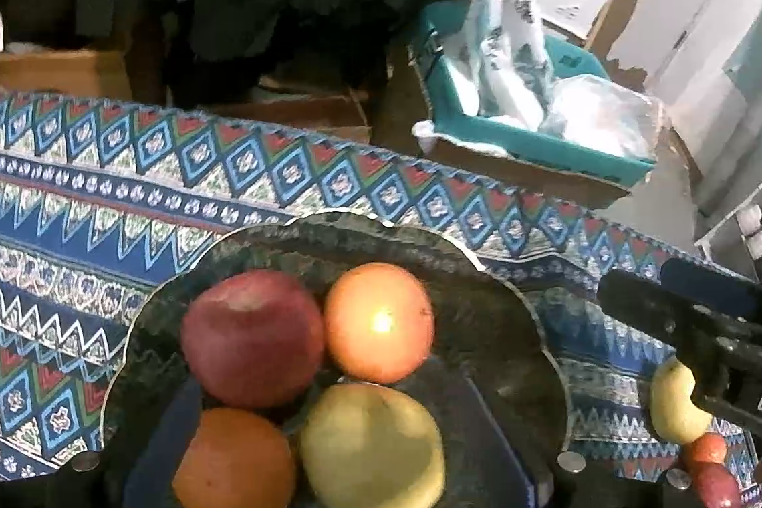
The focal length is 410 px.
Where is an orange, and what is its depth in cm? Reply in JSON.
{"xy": [234, 479], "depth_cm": 16.4}
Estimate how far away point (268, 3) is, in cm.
39.1
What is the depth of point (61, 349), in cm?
22.1
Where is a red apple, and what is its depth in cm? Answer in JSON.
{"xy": [253, 343], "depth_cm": 18.1}
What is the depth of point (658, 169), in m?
1.112
